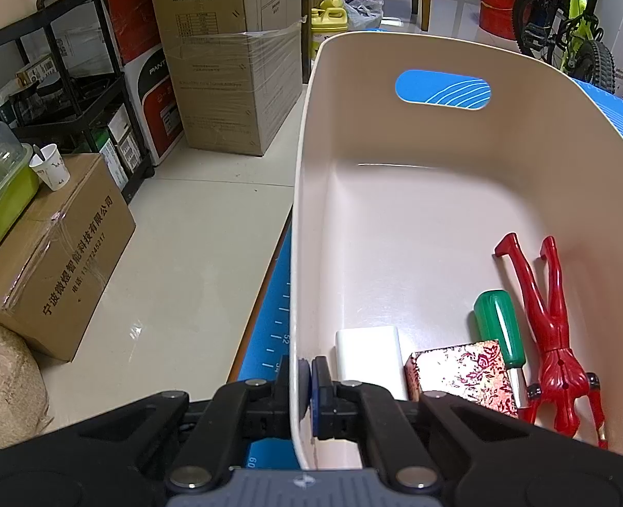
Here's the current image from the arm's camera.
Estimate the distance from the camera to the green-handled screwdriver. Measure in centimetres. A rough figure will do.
roughly 20 centimetres

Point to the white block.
column 369, row 354

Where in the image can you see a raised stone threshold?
not found

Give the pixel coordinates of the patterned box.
column 460, row 375

